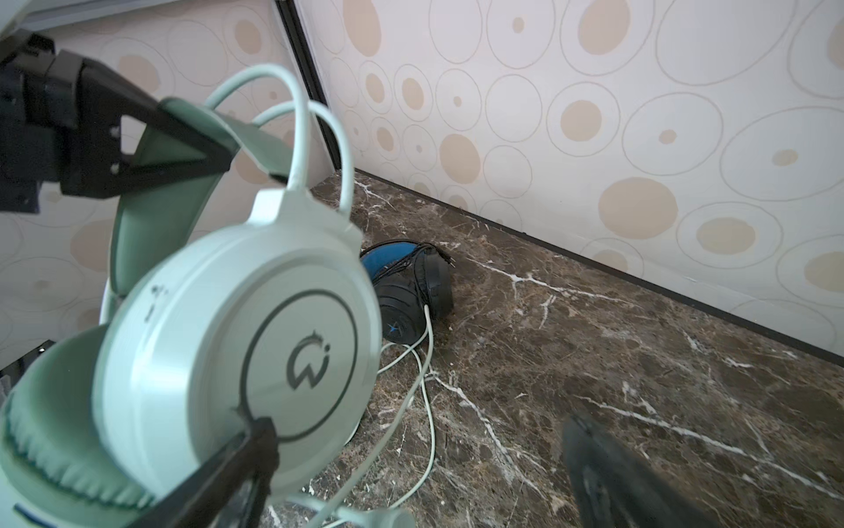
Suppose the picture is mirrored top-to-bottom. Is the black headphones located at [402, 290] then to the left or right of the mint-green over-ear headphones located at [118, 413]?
right
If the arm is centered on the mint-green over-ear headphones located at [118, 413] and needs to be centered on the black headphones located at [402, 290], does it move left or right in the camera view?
right
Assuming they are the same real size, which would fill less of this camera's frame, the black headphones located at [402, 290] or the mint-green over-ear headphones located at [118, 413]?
the black headphones
